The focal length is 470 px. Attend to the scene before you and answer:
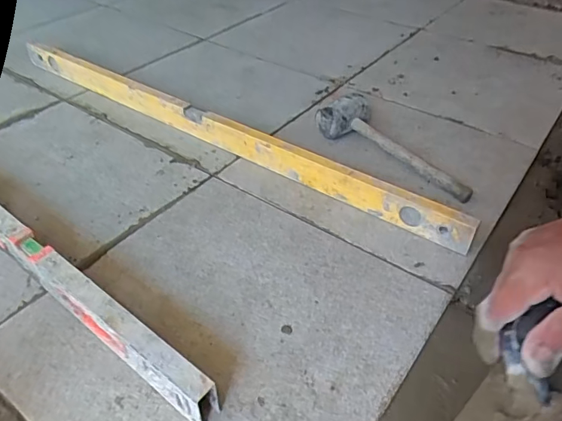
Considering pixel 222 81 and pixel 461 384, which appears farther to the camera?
pixel 222 81

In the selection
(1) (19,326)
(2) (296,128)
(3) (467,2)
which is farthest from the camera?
(3) (467,2)

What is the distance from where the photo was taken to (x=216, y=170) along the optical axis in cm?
76.4

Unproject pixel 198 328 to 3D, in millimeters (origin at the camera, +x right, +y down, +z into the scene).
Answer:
(-94, 134, 531)

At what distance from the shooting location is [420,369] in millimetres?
501

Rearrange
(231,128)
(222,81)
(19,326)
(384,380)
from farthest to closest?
(222,81)
(231,128)
(19,326)
(384,380)

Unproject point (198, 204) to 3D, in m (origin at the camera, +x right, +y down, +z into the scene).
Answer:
(-0.122, -0.009, 0.697)

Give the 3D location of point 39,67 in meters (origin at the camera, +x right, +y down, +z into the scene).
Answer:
(-0.536, -0.317, 1.039)

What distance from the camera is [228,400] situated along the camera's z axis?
47.0 centimetres

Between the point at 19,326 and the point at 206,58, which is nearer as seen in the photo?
the point at 19,326

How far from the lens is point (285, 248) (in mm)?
626

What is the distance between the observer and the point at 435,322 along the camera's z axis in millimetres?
536

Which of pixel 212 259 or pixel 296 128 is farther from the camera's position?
pixel 296 128

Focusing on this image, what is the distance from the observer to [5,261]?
1.996 feet

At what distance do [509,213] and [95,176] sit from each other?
63.5cm

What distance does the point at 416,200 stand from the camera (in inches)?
24.63

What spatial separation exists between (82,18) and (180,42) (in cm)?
35.3

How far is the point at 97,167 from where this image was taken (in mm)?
764

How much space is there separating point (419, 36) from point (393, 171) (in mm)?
573

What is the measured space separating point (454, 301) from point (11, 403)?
498mm

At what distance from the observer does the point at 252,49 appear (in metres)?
1.139

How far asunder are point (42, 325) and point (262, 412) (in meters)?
0.274

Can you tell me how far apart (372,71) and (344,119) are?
0.925ft
